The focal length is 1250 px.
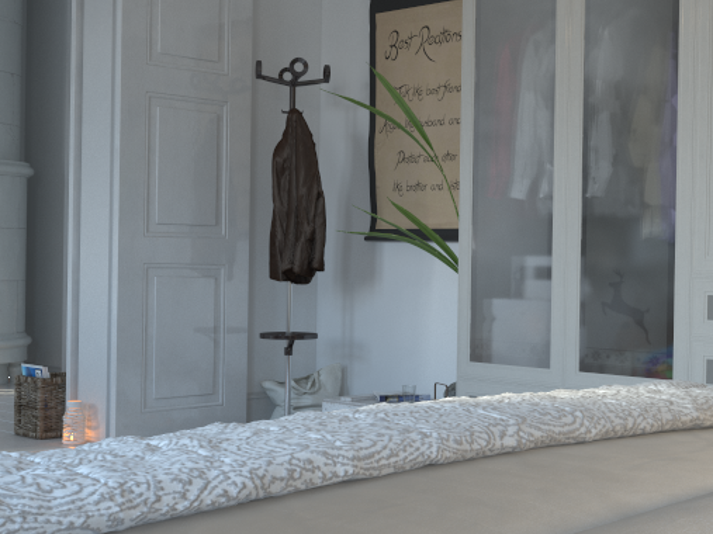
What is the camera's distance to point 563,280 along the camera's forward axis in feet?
13.2

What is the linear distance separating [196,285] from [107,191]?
551mm

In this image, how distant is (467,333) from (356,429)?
2.84 m

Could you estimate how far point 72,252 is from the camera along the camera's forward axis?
5.51 m

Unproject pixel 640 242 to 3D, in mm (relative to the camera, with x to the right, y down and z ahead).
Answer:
(1422, -123, 6148)

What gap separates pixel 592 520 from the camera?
4.11 ft

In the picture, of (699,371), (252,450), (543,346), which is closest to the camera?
(252,450)

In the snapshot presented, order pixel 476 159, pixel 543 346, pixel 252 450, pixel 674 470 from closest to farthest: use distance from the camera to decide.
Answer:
pixel 252 450, pixel 674 470, pixel 543 346, pixel 476 159

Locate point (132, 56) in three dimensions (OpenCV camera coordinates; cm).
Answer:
(-92, -87, 527)

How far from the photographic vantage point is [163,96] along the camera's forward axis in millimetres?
5372

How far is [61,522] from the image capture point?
118 cm

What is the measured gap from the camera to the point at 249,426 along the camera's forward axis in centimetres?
157

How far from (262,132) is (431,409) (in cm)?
427

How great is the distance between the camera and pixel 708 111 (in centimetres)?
362

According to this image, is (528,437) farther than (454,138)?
No

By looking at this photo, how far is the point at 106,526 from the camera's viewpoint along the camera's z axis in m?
1.21

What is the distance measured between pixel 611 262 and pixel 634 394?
15.4ft

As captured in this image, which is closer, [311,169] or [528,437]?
[528,437]

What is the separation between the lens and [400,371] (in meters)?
5.64

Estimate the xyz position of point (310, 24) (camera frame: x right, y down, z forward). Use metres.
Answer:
(-0.22, -1.16, 6.01)

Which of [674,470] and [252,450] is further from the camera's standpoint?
[674,470]

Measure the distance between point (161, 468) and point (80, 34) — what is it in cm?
449

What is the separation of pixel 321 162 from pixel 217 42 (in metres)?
0.82
